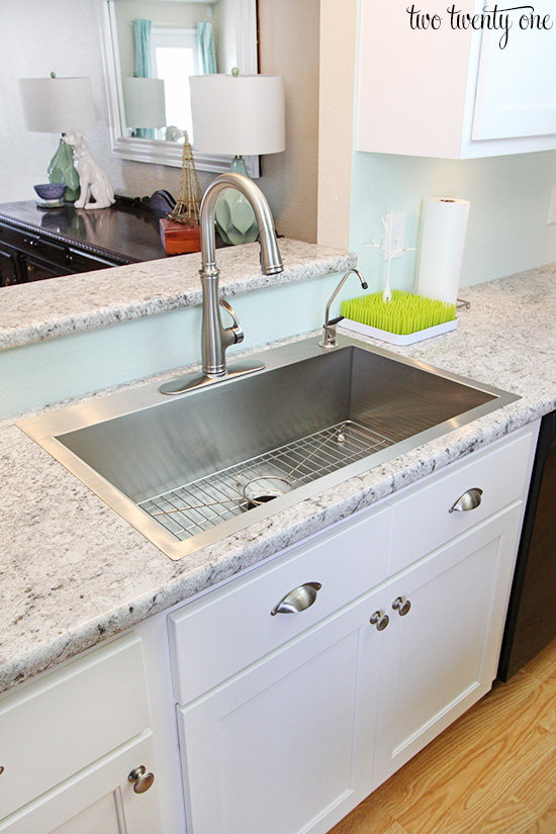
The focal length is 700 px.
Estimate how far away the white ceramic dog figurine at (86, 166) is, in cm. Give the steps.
Edge pixels: (78, 132), (92, 210)
Physical size ≈ 37.5 cm
Size in pixels = √((92 - 78)² + (210 - 132)²) = 79 px
Distance from the camera = focal length · physical size / size in pixels = 700 · 37.5 / 79 = 332.3 cm
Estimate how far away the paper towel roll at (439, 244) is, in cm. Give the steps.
Edge pixels: (446, 198), (434, 299)
Physical size ≈ 26.1 cm
Size in pixels = √((446 - 434)² + (299 - 198)²) = 102 px
Distance from the camera = focal length · physical size / size in pixels = 700 · 26.1 / 102 = 179.1 cm
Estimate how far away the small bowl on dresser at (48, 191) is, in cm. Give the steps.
Edge pixels: (34, 189), (66, 187)
Physical size ≈ 16.3 cm
Size in pixels = √((66 - 34)² + (189 - 187)²) = 32 px
Distance from the camera = focal length · physical size / size in pixels = 700 · 16.3 / 32 = 356.6 cm
